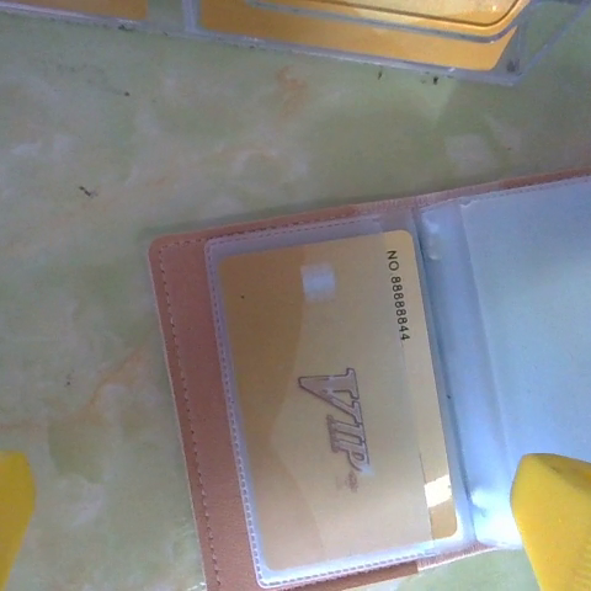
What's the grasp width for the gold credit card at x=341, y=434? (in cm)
5.6 centimeters
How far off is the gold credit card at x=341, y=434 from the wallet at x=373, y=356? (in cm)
2.3 centimeters
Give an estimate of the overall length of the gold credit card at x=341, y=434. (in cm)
8.8 centimeters
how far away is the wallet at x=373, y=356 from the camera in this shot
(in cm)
13.6 centimeters
